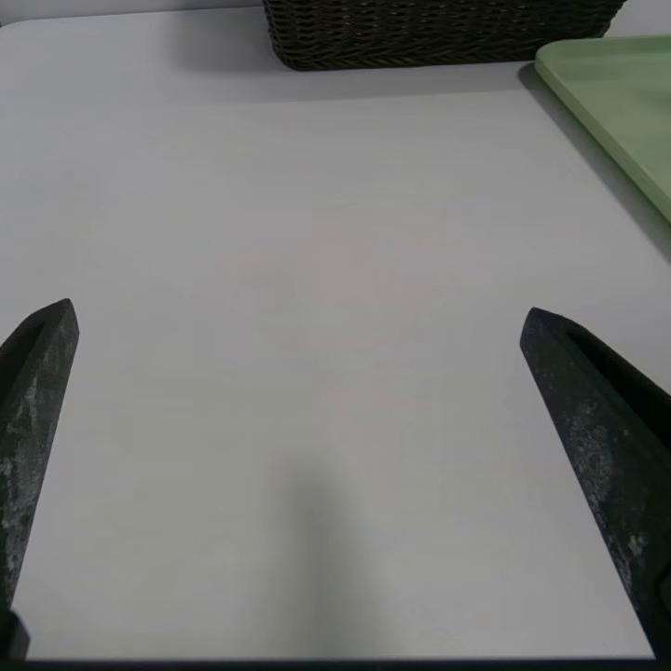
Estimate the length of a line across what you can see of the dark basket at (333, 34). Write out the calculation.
Physical size ≈ 23.3 cm
Edges: (270, 34), (600, 34)
Apparent size = 600 − 270 = 330 px
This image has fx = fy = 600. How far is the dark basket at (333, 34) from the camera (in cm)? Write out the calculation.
Depth = focal length × physical size / apparent size = 600 × 23.3 / 330 = 42.4 cm
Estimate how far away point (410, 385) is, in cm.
22.5
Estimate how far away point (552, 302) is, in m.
0.253
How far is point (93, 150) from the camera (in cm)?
37.1
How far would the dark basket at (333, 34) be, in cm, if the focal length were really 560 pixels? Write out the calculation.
Depth = focal length × physical size / apparent size = 560 × 23.3 / 330 = 39.5 cm
